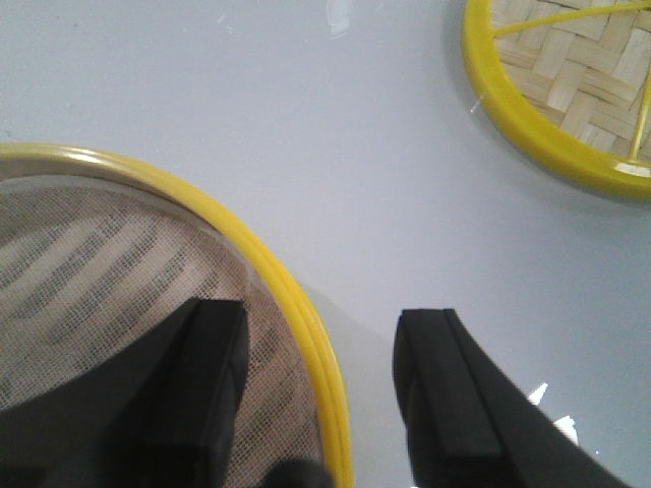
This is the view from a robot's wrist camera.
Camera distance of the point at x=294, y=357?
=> 201 millimetres
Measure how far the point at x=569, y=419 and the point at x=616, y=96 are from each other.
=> 183 millimetres
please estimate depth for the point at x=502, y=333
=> 277 millimetres
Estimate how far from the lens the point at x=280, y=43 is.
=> 337 millimetres
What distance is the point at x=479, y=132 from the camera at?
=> 315 millimetres
